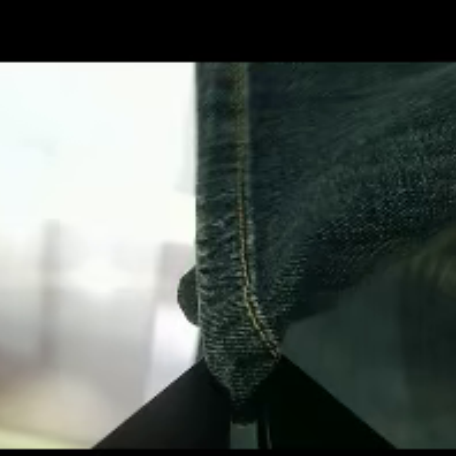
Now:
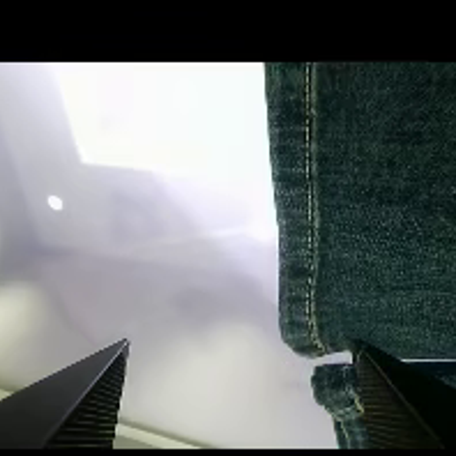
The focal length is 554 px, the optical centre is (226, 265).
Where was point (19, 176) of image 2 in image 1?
out of view
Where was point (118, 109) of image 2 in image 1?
[96, 127]
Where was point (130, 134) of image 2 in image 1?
[101, 149]
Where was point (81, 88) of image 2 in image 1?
[64, 106]
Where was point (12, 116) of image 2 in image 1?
out of view
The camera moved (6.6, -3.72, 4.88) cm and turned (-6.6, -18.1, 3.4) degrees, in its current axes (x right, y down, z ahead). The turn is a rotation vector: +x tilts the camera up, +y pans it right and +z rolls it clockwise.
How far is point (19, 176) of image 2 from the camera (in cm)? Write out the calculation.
Match in image 1: out of view, so can't triangulate
Estimated depth ~ 30.0 cm
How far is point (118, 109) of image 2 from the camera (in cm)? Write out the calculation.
Match in image 1: (96, 127)
Lens distortion: small
Without the rotation = (96, 127) rotated by (6.6, 18.1, -3.4) degrees = (262, 64)
Disparity in x = 262 - 118 = 144 px
Pixels from centre = 262 - 226 = 36 px
Depth = (focal length * move right - pixels from centre * move ahead) / disparity = (554 * 6.6 - 36 * 4.88) / 144 = (3656.4 - 175.68) / 144 = 3480.72 / 144 = 24.2 cm
